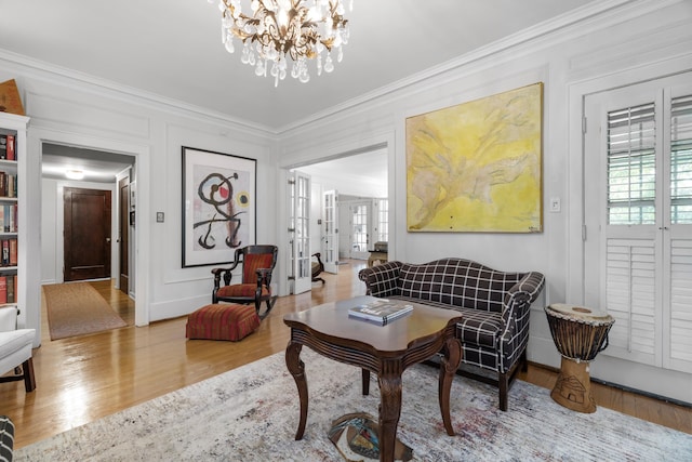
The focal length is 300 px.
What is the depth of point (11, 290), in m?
2.664
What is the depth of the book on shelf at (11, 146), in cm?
265.8
